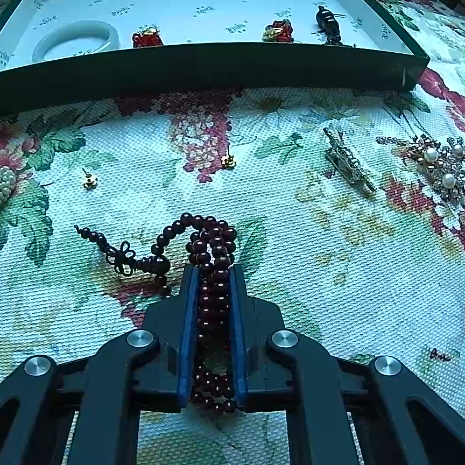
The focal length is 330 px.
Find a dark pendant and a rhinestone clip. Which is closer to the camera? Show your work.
Dark pendant: pixel (328, 21), depth ≈ 25.0 cm
Rhinestone clip: pixel (349, 167), depth ≈ 17.3 cm
Depths: 17.3 < 25.0
Closer: rhinestone clip
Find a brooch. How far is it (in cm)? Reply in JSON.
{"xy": [437, 167], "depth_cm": 17.3}
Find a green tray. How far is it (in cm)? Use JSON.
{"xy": [192, 78], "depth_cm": 19.6}
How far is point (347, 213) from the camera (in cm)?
16.2
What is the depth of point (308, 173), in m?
0.175
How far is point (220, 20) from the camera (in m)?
0.257
